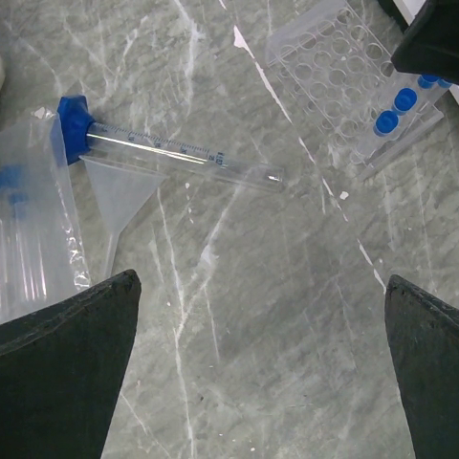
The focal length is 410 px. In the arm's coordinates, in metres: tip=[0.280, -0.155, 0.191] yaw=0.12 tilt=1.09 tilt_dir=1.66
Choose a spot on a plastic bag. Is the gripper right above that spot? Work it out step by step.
Plastic bag: at (33, 274)
Spot straight below the gripper: (257, 300)
Gap right in the image ≈ -0.173 m
Gap up in the image ≈ 0.017 m
Image right, in the arm's axes = (cos(yaw), sin(yaw)) = (cos(0.12), sin(0.12)) = (0.993, 0.120)
Image up, in the arm's axes = (-sin(yaw), cos(yaw)) = (-0.120, 0.993)
Move = gap right · image right + gap up · image up = -0.173 · (0.993, 0.120) + 0.017 · (-0.120, 0.993) = (-0.174, -0.004) m
Goal = tip + move = (0.280, -0.155) + (-0.174, -0.004) = (0.106, -0.159) m
Distance to move = √((-0.174)² + (-0.004)²) = 0.174 m
Lined up (within 0.02 m)? 0.174 ≥ 0.02, so no
